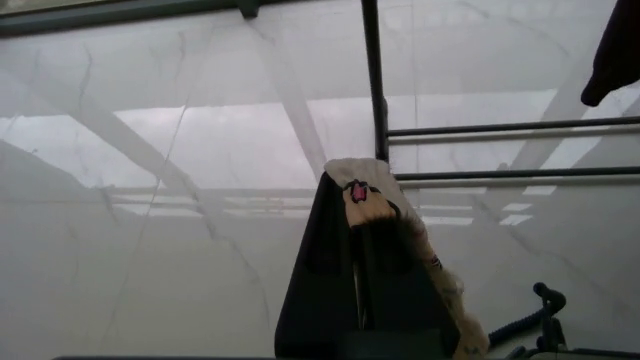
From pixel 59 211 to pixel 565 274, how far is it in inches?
54.57

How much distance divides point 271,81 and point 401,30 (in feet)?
1.562

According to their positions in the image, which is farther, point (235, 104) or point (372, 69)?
point (235, 104)

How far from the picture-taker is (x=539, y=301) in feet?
2.265

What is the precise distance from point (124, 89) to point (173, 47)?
0.248 m

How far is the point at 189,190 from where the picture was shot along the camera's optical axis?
0.966 metres

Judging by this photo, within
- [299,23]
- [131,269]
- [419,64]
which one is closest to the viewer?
[131,269]

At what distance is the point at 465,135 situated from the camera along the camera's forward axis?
0.897 metres

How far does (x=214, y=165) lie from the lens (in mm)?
991

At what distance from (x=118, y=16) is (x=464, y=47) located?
4.585ft

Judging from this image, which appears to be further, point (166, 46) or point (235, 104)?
point (166, 46)

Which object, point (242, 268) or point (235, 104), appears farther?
point (235, 104)

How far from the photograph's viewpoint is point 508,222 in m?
0.775

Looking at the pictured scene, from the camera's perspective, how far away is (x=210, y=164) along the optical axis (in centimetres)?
99.5

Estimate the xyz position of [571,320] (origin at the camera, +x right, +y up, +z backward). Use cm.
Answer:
(52.1, -28.5, -66.7)

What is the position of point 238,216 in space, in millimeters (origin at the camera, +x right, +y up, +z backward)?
(-217, -96, -900)

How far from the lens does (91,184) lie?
1041 millimetres

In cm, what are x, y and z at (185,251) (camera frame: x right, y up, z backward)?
(-35.4, -18.7, -87.7)

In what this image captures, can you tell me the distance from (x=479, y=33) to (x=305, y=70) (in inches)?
22.62

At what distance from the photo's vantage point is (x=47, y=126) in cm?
120.0

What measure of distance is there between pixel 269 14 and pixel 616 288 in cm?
132.7

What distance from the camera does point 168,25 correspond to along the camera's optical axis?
1.343 metres

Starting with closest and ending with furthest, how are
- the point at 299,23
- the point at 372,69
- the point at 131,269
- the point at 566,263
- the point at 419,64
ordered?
the point at 372,69 < the point at 566,263 < the point at 131,269 < the point at 419,64 < the point at 299,23
